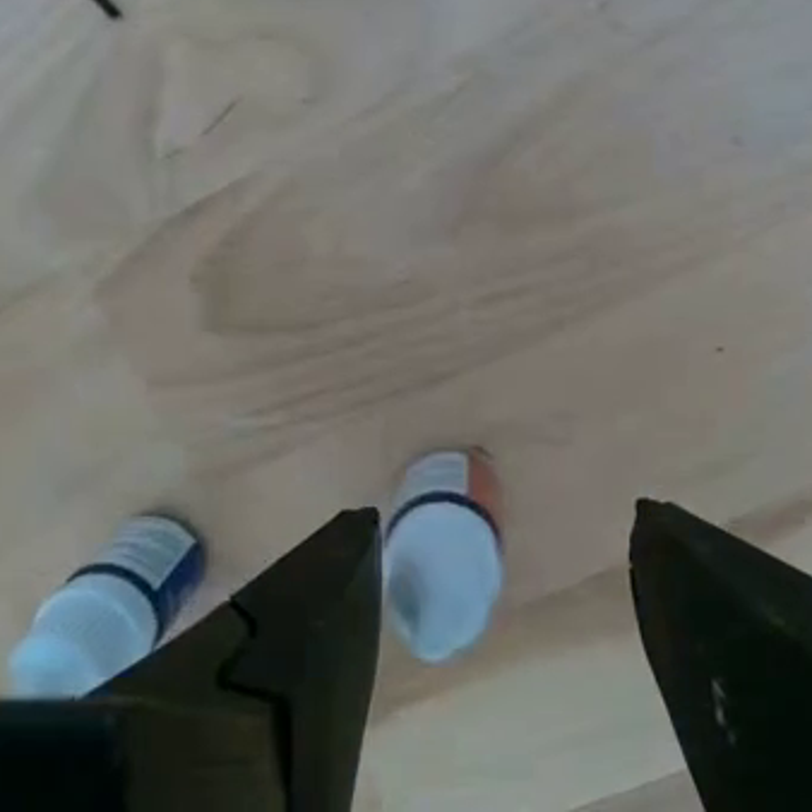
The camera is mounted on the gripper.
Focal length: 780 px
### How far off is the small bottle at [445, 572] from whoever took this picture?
The small bottle at [445, 572] lies at roughly 0.110 metres from the camera.

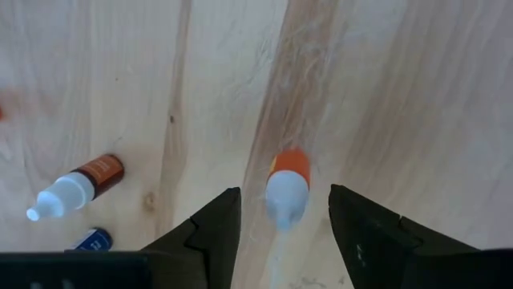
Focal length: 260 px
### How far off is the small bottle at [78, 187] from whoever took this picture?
The small bottle at [78, 187] lies at roughly 0.120 metres from the camera.

